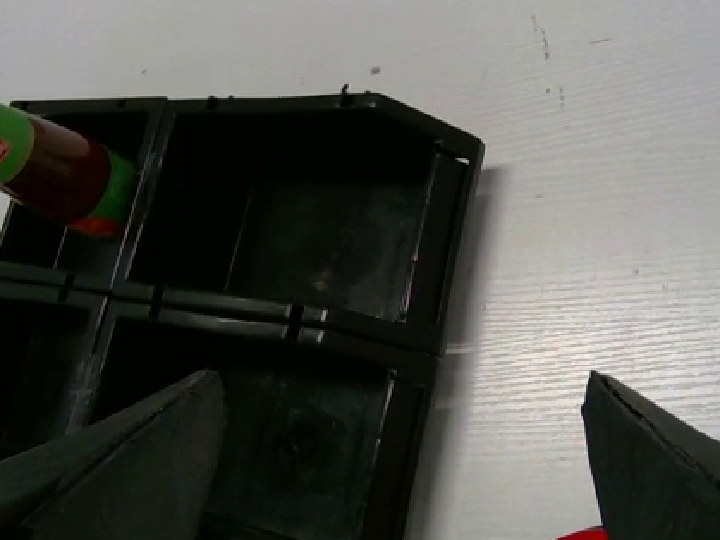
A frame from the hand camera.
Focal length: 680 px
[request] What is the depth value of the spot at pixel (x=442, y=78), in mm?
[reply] 423 mm.
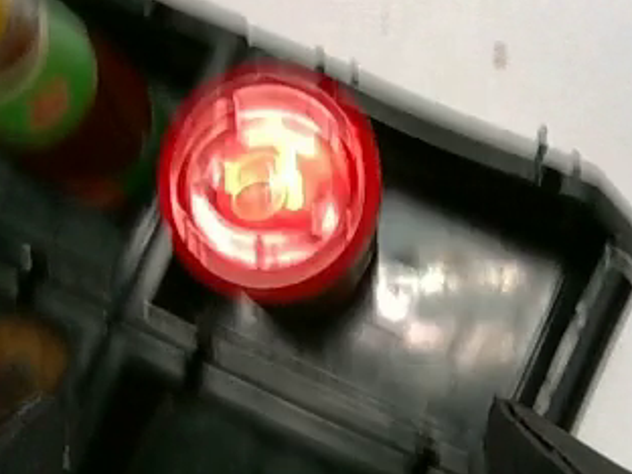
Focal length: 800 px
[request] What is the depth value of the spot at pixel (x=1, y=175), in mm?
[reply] 385 mm.
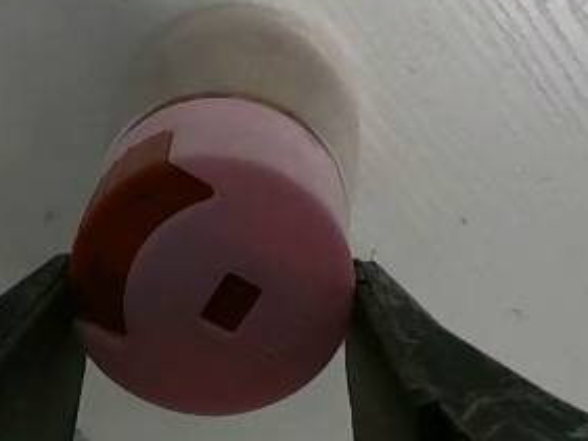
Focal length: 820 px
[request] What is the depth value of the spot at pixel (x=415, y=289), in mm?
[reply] 247 mm.
